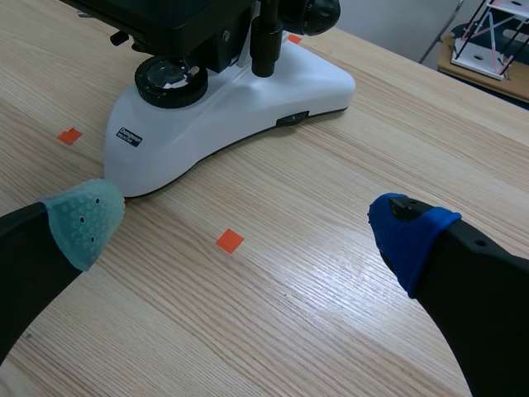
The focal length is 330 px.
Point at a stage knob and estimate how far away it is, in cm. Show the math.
Position in the image: (263, 37)
Edge pixels: (250, 37), (281, 39)
Apparent size = √((281 - 250)² + (39 - 37)²) = 31 px
Physical size ≈ 2.6 cm
Distance from the camera = focal length × physical size / apparent size = 330 × 2.6 / 31 = 27.7 cm
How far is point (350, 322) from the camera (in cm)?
27.6
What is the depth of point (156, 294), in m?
0.271
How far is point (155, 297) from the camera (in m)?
0.270
